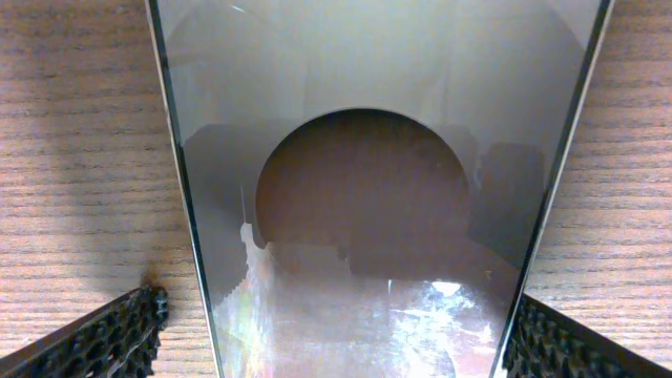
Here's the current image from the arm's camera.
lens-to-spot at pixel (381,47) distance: 6.3 cm.
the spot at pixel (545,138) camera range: 6.9 cm.
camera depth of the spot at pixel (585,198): 8.0 cm.
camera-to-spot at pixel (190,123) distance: 6.9 cm.
